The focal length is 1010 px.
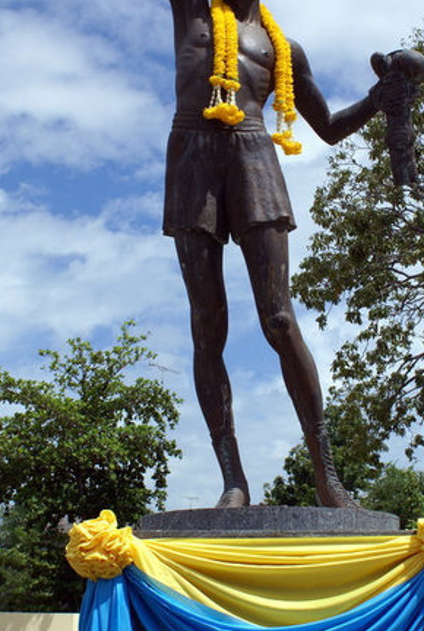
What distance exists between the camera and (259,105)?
221 inches

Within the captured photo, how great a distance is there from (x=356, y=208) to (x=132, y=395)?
8467mm

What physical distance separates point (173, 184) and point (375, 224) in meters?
12.4

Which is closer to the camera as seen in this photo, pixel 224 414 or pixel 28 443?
pixel 224 414

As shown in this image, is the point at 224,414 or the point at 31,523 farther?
the point at 31,523

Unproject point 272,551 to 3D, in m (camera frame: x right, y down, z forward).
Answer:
(0.27, 1.03, 4.45)

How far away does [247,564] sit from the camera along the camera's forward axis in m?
4.46

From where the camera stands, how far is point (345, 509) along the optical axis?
480 centimetres

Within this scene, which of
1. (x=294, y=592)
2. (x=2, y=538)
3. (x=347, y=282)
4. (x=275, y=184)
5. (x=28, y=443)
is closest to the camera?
(x=294, y=592)

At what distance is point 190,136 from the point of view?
18.0 feet

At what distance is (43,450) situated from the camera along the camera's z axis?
919 inches

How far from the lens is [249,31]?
567 cm

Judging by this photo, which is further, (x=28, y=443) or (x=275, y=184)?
(x=28, y=443)

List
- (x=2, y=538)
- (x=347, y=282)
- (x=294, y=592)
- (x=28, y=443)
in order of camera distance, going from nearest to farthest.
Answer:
(x=294, y=592)
(x=347, y=282)
(x=28, y=443)
(x=2, y=538)

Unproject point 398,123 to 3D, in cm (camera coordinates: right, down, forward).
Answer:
(103, -106, 551)

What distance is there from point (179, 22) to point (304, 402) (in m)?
2.24

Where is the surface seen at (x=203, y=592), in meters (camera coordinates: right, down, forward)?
(-0.03, 1.21, 4.50)

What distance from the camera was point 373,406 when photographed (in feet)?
58.1

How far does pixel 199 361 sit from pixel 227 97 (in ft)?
4.69

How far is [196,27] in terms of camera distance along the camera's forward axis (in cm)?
559

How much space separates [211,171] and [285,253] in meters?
0.60

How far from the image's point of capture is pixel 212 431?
548 cm

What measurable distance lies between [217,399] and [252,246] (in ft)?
2.78
